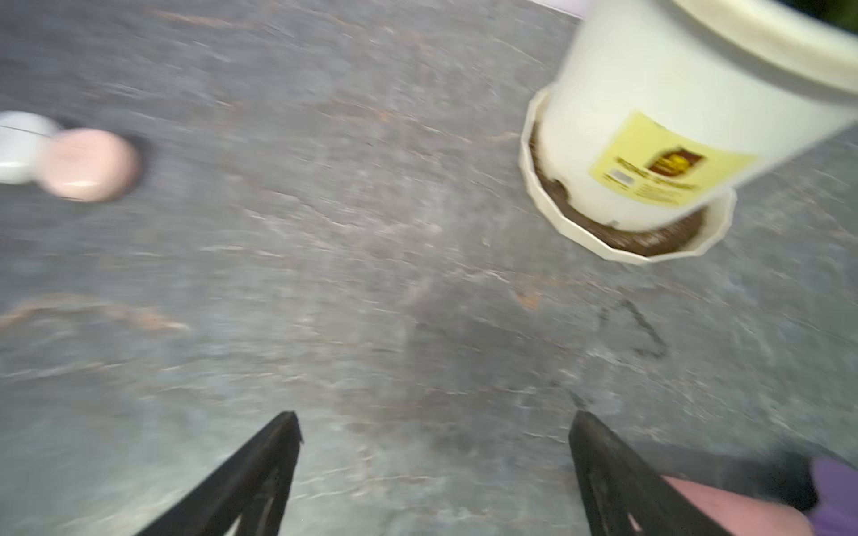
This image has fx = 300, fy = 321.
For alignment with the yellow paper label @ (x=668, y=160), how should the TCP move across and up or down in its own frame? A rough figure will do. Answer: right 119 mm / up 62 mm
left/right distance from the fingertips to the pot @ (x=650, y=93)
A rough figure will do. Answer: right 103 mm
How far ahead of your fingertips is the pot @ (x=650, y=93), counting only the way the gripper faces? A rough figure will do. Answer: 99 mm
